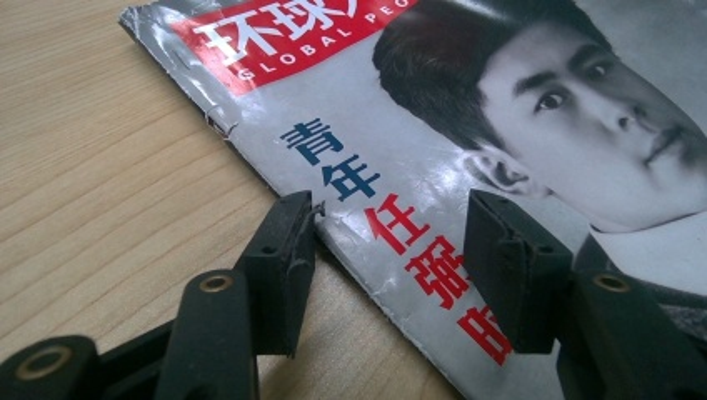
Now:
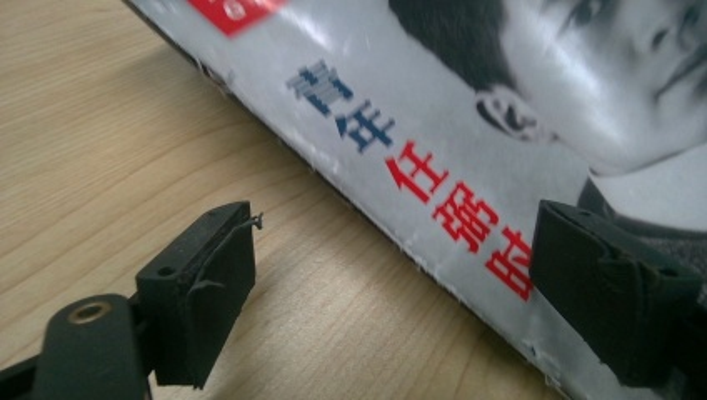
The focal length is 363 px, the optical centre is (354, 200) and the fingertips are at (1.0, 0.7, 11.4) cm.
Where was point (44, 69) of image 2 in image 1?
[48, 36]
